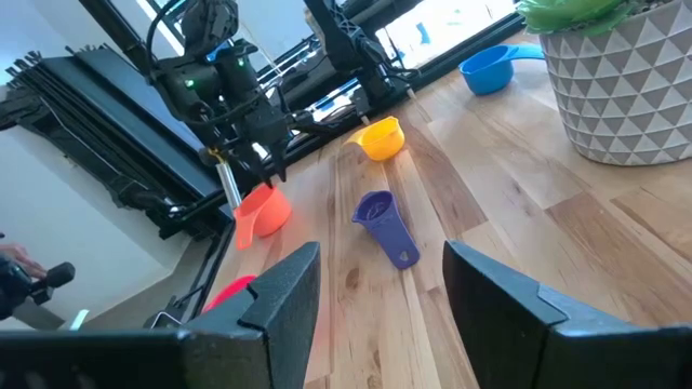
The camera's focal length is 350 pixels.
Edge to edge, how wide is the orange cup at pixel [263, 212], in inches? 3.9 in
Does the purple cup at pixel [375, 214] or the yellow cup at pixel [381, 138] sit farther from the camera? The yellow cup
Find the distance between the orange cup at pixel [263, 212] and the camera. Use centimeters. 56.1 cm
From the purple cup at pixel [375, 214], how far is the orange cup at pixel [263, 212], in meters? 0.210 m
